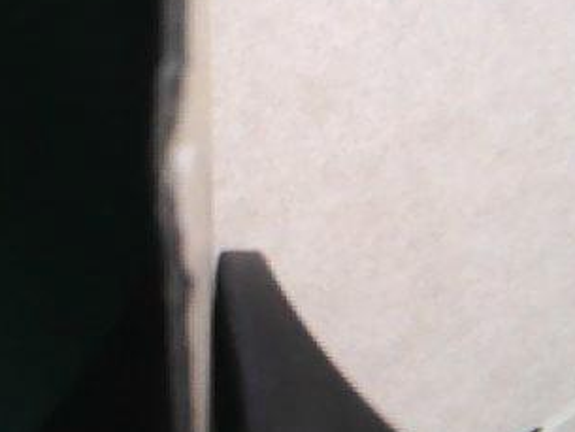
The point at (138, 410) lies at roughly 8.3 cm from the camera.
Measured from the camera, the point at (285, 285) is 21.5 cm away.
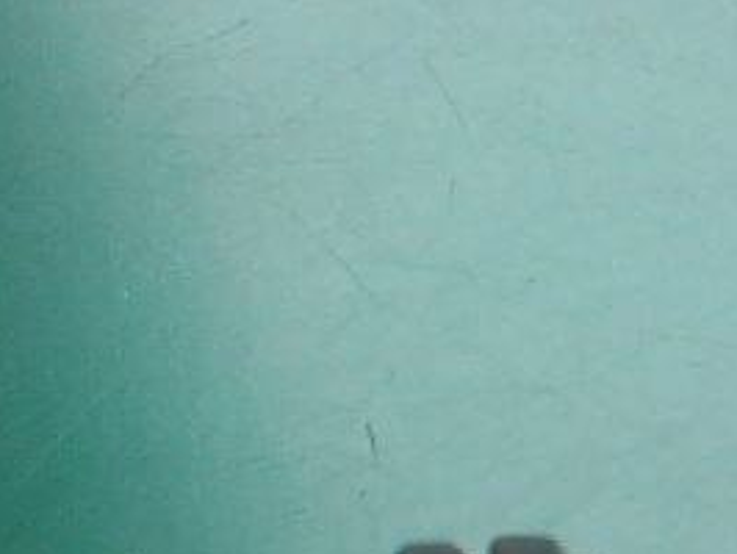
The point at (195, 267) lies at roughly 32.2 cm from the camera.
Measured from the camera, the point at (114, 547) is 28.7 cm away.
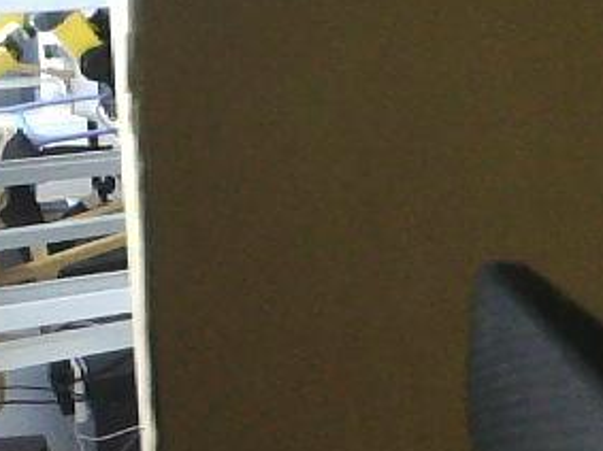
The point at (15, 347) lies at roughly 293.1 cm from the camera.
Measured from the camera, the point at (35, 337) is 297.5 cm away.
